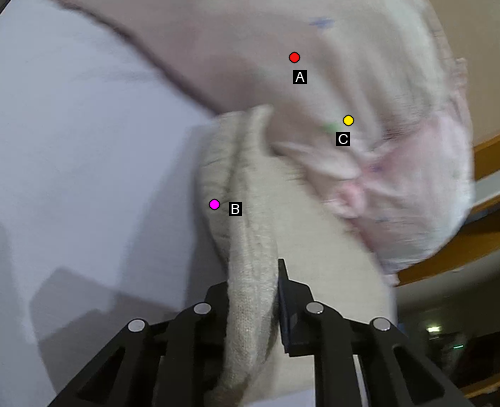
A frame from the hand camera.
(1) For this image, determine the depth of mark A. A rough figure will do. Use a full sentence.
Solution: From the lens, mark A is about 134 millimeters away.
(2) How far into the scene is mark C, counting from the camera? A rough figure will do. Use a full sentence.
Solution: Seen from the camera, mark C lies at a depth of 187 millimeters.
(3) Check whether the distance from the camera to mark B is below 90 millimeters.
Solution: No
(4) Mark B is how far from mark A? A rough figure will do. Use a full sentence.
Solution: Mark A and mark B are 122 millimeters apart.
